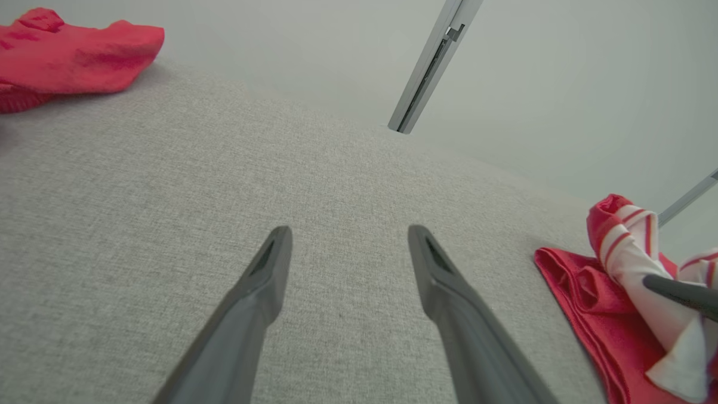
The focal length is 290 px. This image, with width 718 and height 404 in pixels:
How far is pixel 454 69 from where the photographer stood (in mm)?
684

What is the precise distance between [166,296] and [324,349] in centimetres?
7.9

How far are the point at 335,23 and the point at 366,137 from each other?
406 millimetres

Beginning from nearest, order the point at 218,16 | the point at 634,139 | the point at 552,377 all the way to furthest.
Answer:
the point at 552,377, the point at 218,16, the point at 634,139

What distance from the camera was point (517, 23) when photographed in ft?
2.046

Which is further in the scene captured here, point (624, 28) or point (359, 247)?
point (624, 28)

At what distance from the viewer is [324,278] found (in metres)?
0.169

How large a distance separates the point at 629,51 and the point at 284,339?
3.086 feet

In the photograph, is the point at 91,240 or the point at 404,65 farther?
the point at 404,65

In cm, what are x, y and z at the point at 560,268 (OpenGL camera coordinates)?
(16.8, -5.5, -23.8)

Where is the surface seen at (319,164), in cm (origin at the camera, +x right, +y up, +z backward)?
(-3.5, 3.3, -25.8)

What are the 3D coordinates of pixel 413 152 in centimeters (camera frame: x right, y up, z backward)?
(6.7, 6.0, -36.0)

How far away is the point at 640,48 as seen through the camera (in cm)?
65.2

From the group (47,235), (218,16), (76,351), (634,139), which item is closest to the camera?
(76,351)

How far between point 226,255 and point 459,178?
10.74 inches

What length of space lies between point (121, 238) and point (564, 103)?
912mm

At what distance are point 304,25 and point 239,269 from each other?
24.25 inches

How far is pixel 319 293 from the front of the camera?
16.0 centimetres

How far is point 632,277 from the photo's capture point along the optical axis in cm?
20.6

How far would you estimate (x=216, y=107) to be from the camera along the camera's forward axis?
277 mm

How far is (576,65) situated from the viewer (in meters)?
0.678

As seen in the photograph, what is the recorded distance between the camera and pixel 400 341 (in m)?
0.157

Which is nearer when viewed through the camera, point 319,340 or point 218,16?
point 319,340
